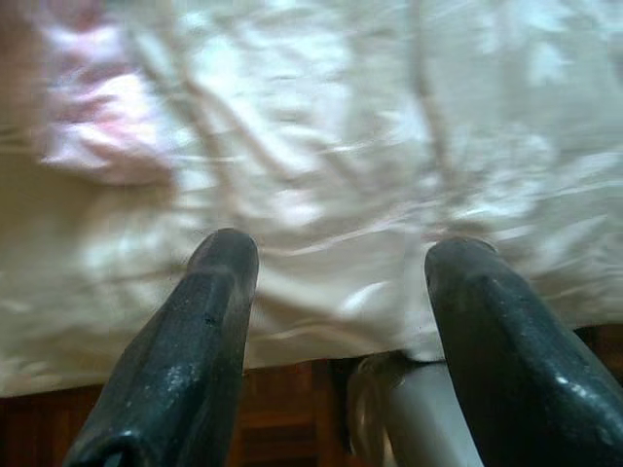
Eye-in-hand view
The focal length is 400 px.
Where along the depth axis is point (412, 53), counting from the camera?
A: 4.9in
B: 10.1in
B
Does point (248, 306) fall at a range of less than 6in from the camera?
A: No
B: Yes
B
Which one is closer up, point (244, 42) or point (213, 326)?
A: point (244, 42)
B: point (213, 326)
B
Quick one: depth of point (163, 178)?
A: 14.7in
B: 6.4in
C: 22.3in
D: 9.7in
D
Point (122, 114) is less than 20in from camera, true?
A: Yes
B: No
A
need distance point (163, 178) to point (412, 53)
A: 4.2in
B: 7.1in
B
How far away from the viewer does point (373, 141) sit?
A: 7.0in
B: 9.8in
C: 4.9in
B
For the log: distance between point (213, 326) and point (244, 42)?
A: 9.4in
B: 3.3in
C: 5.5in
A
